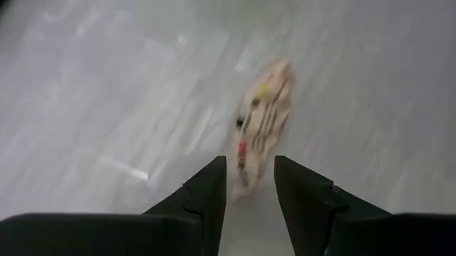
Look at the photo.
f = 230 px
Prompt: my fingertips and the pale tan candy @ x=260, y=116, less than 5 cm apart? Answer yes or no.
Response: yes

